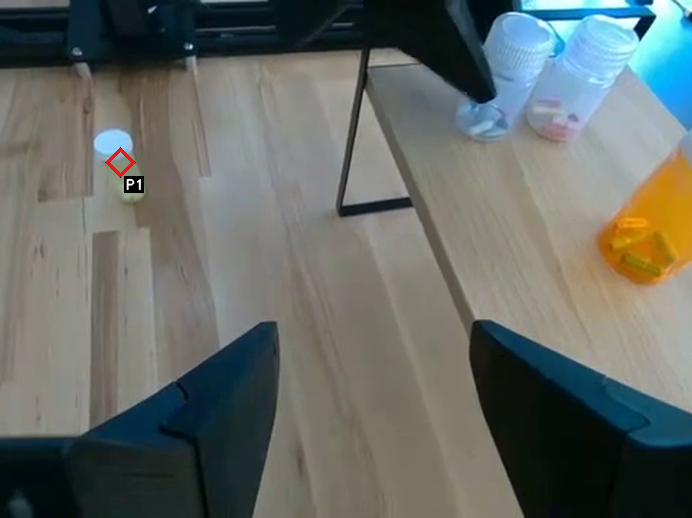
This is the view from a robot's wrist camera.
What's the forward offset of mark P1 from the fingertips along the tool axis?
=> I'd say 26 cm.
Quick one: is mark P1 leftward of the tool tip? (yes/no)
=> yes
